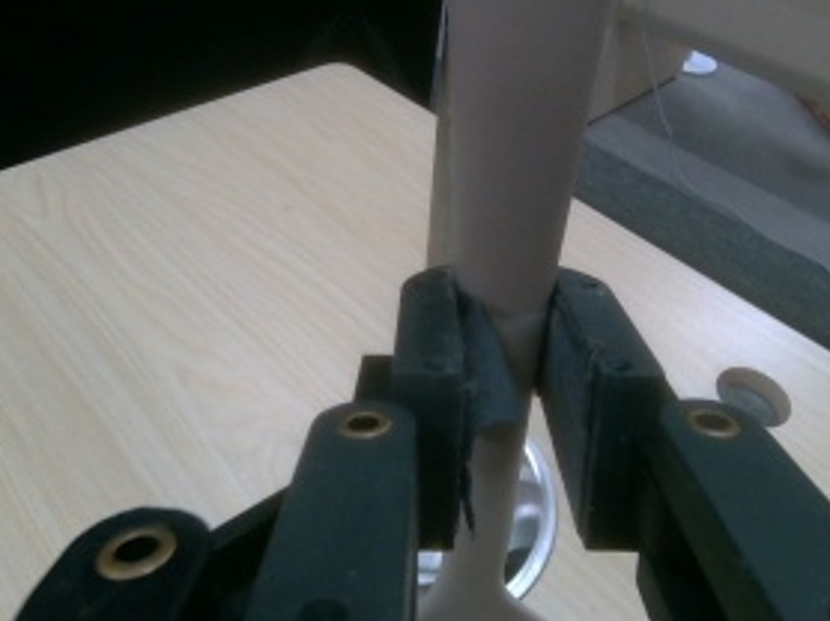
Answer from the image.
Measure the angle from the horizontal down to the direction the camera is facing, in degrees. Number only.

48

